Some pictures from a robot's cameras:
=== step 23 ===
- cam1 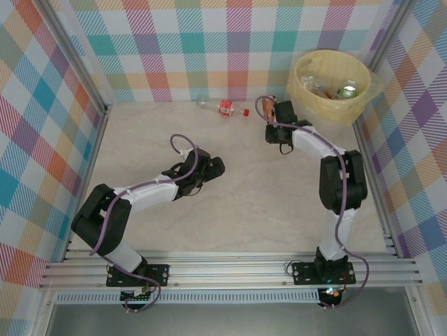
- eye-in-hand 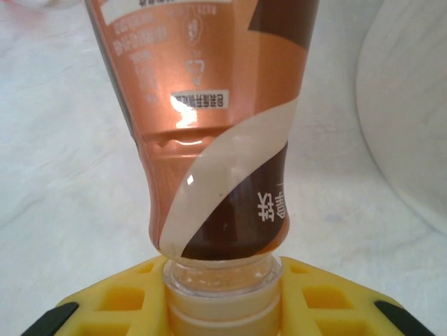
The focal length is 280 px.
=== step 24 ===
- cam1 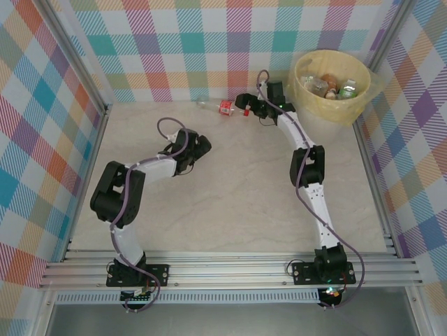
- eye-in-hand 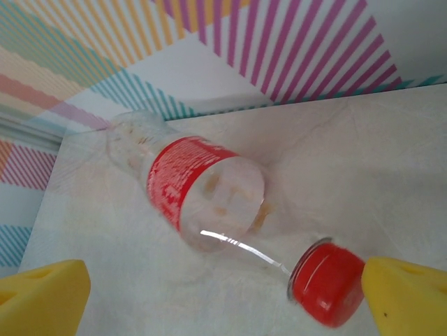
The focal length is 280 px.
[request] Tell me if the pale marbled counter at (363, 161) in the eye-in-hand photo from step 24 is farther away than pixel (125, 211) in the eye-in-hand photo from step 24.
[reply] no
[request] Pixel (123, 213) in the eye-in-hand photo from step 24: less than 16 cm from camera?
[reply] no
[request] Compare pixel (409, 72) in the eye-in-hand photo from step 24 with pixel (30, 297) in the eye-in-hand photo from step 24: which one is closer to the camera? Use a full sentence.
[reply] Looking at pixel (409, 72) in the eye-in-hand photo from step 24 and pixel (30, 297) in the eye-in-hand photo from step 24, the camera sits closer to pixel (30, 297) in the eye-in-hand photo from step 24.
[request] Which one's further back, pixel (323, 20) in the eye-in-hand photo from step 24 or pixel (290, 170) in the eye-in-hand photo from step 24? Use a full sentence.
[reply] Between pixel (323, 20) in the eye-in-hand photo from step 24 and pixel (290, 170) in the eye-in-hand photo from step 24, the more distant from the lens is pixel (290, 170) in the eye-in-hand photo from step 24.
